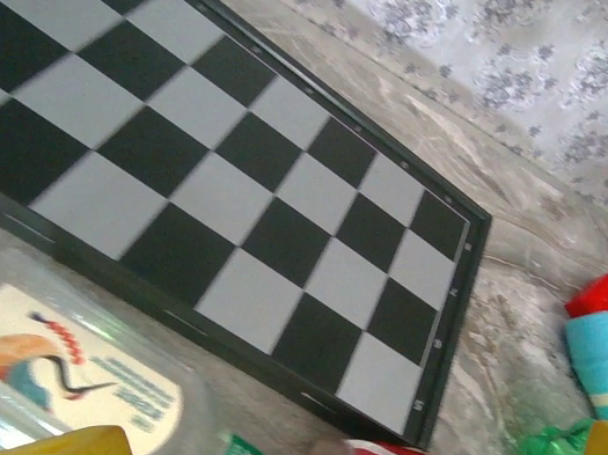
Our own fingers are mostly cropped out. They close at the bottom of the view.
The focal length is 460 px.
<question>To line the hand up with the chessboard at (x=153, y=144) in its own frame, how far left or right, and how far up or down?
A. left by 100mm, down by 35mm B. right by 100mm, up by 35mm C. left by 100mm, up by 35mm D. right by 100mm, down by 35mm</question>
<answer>C</answer>
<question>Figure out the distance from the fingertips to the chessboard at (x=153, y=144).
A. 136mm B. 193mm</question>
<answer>B</answer>
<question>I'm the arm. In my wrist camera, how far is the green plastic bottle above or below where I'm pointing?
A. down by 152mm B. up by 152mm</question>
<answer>A</answer>
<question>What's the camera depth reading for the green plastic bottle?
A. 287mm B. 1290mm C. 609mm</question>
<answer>A</answer>
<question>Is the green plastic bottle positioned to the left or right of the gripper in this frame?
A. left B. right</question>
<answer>B</answer>
